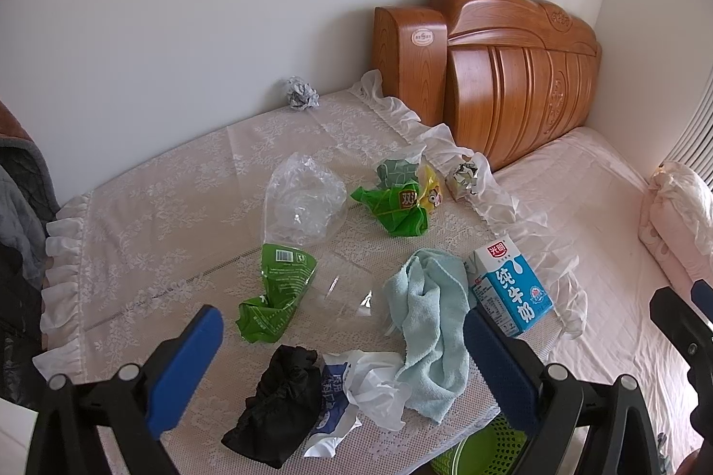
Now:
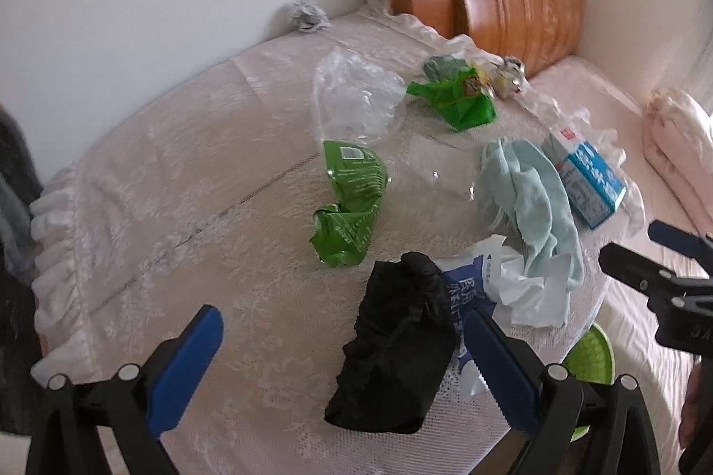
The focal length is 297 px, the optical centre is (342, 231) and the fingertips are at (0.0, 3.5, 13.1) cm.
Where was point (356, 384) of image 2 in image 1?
[240, 425]
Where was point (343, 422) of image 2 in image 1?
[235, 448]
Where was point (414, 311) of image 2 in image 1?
[280, 391]
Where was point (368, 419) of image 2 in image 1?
[248, 451]
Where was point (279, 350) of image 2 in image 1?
[208, 389]
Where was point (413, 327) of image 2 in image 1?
[280, 400]
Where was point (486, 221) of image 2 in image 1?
[385, 327]
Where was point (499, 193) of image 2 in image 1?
[394, 309]
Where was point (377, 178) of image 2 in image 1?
[298, 280]
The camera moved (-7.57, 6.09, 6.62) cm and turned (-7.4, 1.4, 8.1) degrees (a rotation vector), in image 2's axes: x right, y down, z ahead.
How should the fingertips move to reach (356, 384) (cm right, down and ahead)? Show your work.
Same point in image 1: (240, 425)
Lens distortion: too large to triangulate
Depth by eye ≈ 14.9 cm
Right of the camera ≈ 0.8 cm
Down from the camera ≈ 8.5 cm
Offset = (right, down, depth) - fingertips = (0.8, 8.5, 14.9) - (0.0, 3.5, 13.1) = (0.8, 5.0, 1.8) cm
Would closing now pinch that exact spot? no
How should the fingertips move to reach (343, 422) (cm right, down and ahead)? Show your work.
Same point in image 1: (235, 448)
Lens distortion: too large to triangulate
Depth by eye ≈ 14.8 cm
Right of the camera ≈ 0.0 cm
Down from the camera ≈ 11.3 cm
Offset = (right, down, depth) - fingertips = (0.0, 11.3, 14.8) - (0.0, 3.5, 13.1) = (0.0, 7.8, 1.7) cm
Would closing now pinch that exact spot? no
